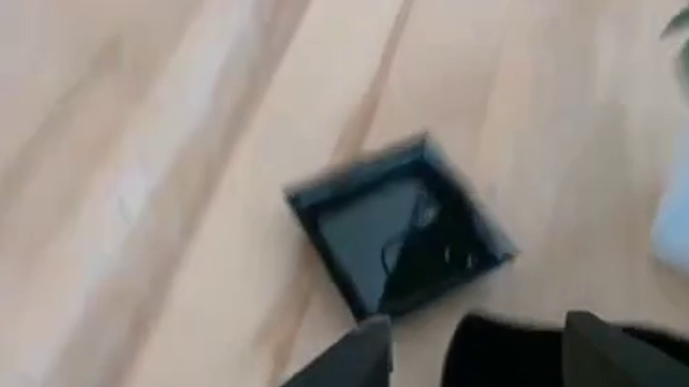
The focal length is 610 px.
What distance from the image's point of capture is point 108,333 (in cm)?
20.6

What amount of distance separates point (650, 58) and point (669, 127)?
45 millimetres

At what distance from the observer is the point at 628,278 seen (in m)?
0.220

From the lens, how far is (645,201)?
9.46 inches

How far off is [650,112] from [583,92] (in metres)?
0.033

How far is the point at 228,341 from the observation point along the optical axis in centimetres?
20.4

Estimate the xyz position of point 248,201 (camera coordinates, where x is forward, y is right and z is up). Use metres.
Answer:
(0.236, -0.036, -0.004)

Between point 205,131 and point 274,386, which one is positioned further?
point 205,131

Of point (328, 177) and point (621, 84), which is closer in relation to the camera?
point (328, 177)

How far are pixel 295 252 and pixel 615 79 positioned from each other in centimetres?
17.6

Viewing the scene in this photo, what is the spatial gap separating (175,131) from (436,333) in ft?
0.437

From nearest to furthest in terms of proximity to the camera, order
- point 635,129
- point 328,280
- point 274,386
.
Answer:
point 274,386 < point 328,280 < point 635,129

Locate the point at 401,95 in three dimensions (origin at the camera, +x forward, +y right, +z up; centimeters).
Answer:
(26.9, 2.6, 4.3)

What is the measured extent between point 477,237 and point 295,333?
7.4 centimetres

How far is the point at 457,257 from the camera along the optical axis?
214mm

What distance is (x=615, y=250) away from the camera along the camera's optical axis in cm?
22.7

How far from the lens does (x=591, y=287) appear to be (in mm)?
218

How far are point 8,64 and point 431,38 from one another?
7.23 inches

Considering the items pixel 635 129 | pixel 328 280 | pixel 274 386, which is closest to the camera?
pixel 274 386

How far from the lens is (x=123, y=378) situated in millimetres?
197

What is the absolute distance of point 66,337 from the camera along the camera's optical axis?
8.06 inches

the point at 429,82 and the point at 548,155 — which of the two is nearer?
the point at 548,155

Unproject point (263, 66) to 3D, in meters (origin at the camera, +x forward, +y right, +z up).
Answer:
(0.276, -0.035, 0.056)
